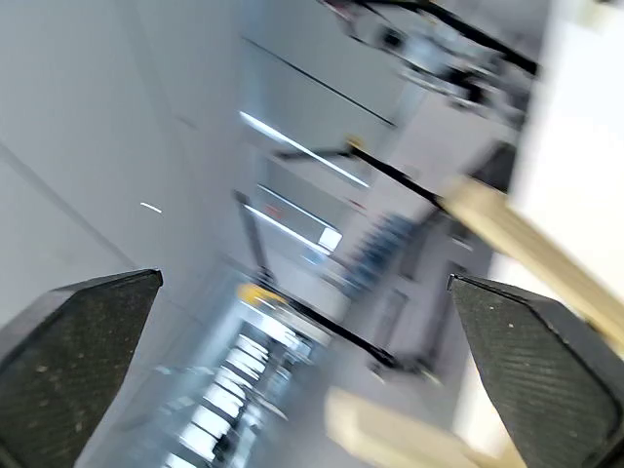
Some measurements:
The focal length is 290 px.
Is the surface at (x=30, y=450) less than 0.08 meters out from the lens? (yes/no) Yes
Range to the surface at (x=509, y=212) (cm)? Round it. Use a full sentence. The camera is separated from the surface at (x=509, y=212) by 20 centimeters.
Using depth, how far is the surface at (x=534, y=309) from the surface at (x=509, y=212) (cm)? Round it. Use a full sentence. Taking depth into account, the surface at (x=534, y=309) and the surface at (x=509, y=212) are 17 centimeters apart.
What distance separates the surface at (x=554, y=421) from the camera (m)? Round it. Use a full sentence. The range from the camera to the surface at (x=554, y=421) is 0.05 meters.
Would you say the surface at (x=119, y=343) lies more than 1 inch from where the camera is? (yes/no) Yes
